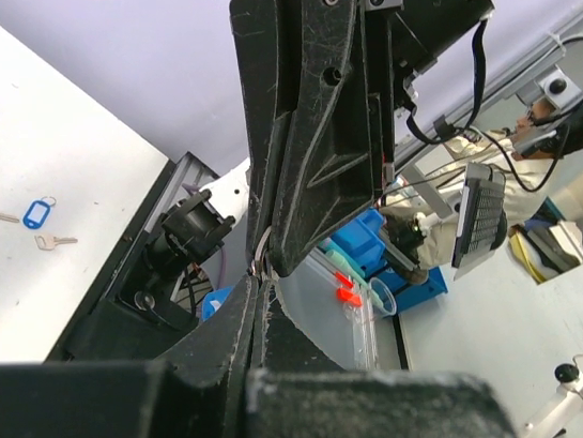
Input: How far is the spot at pixel <216, 121> from where the picture was taken? A rough figure will do. Say it as you would aloud.
Output: eighty-one centimetres
Input: Which is closer to the camera if you compare the spot at pixel <507, 366> and the spot at pixel <113, 168>?
Output: the spot at pixel <113, 168>
Input: I'm wondering how far the spot at pixel <379, 49> is from the spot at pixel <196, 124>. A rough figure will do. Say it as you would aloud.
Output: sixty-six centimetres
Input: I want to know how far the spot at pixel <379, 49> is from the camera. A rough figure will do. Say it as you would aloud.
Output: twenty centimetres
Input: How far does the camera sit from the spot at pixel <12, 238>? A rough figure will do. Say it as you would aloud.
Output: forty-eight centimetres
Input: What's the camera depth reading for the spot at pixel <196, 124>? A rough figure will do. Say it as you would aloud.
Output: eighty-one centimetres
Input: Depth of the spot at pixel <43, 286> from the viewer? A rough figure will do. Say it as you would aloud.
Output: forty-eight centimetres
